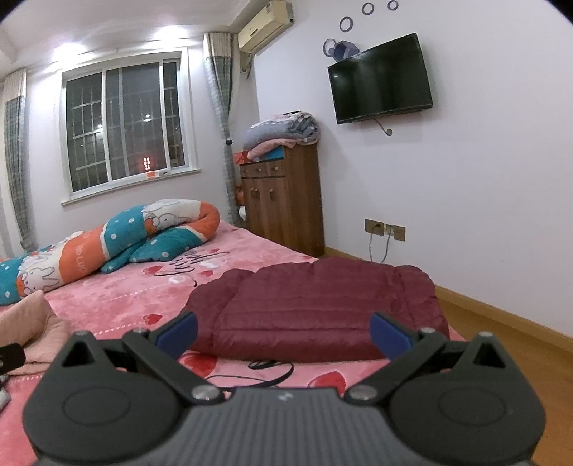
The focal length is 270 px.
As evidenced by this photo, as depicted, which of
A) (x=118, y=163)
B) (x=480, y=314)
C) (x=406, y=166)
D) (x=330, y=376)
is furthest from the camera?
(x=118, y=163)

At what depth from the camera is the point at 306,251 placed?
74.84 inches

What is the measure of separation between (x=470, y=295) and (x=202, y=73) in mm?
2742

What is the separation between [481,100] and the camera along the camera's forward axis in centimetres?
75.2

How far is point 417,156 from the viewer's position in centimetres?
113.2

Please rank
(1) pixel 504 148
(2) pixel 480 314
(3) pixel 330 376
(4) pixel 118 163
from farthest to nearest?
1. (4) pixel 118 163
2. (2) pixel 480 314
3. (1) pixel 504 148
4. (3) pixel 330 376

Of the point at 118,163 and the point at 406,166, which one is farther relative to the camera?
the point at 118,163

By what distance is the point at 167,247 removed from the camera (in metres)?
0.909

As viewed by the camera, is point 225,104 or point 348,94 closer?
point 348,94

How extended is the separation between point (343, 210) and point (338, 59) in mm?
976

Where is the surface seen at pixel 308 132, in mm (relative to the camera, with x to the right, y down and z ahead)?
(133, -764, 1603)

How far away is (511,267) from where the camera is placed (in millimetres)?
845

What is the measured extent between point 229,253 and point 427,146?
100.8 cm

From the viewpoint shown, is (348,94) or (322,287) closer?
(322,287)

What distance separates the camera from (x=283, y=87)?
1838mm

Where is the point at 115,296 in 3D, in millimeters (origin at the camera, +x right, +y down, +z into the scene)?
(-502, 135, 648)

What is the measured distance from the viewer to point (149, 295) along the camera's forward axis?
25.20 inches

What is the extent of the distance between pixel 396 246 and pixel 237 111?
1.893m

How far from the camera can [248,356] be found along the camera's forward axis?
0.361 m

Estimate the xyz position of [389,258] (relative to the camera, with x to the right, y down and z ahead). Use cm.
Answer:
(58.8, 4.9, 146.2)

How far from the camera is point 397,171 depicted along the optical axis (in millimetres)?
1258

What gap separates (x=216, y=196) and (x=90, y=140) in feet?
4.611

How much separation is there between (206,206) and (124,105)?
6.257ft
